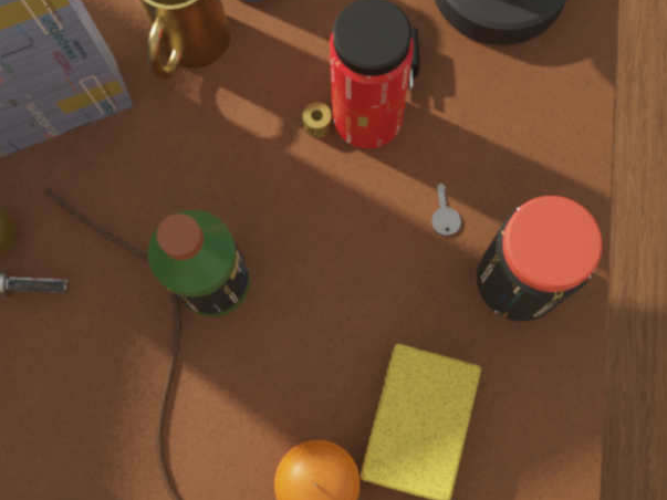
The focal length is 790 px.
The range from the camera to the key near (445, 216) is 69.3 cm.
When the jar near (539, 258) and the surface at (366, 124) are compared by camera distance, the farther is the surface at (366, 124).
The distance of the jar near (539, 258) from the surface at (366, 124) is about 19.1 cm.
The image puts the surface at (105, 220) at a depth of 70.2 cm.
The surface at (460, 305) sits 67.5 cm from the camera.
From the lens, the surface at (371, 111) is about 63.3 cm away.
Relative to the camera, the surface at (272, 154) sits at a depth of 71.5 cm.
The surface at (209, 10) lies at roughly 67.1 cm from the camera.
